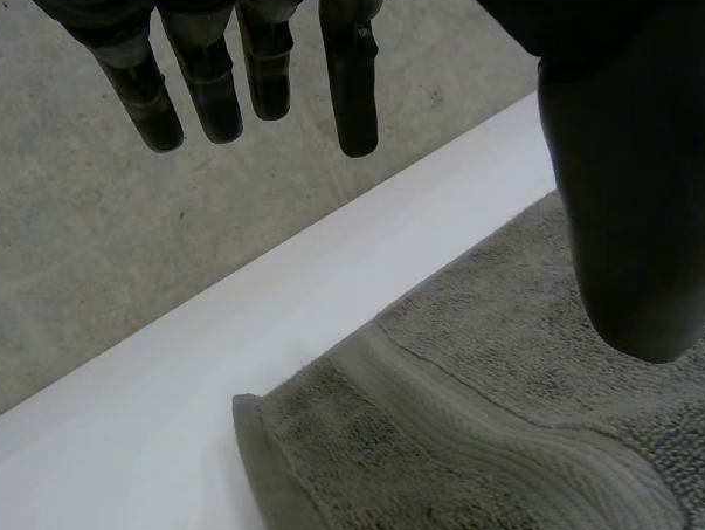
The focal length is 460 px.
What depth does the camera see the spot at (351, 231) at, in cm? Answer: 57.0
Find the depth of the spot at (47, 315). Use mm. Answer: 547
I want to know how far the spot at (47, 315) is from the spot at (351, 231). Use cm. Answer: 37.8
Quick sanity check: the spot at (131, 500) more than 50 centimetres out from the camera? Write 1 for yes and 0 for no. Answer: 0
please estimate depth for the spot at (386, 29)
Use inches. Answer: 26.1
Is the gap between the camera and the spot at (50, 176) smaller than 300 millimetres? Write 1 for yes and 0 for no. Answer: 0
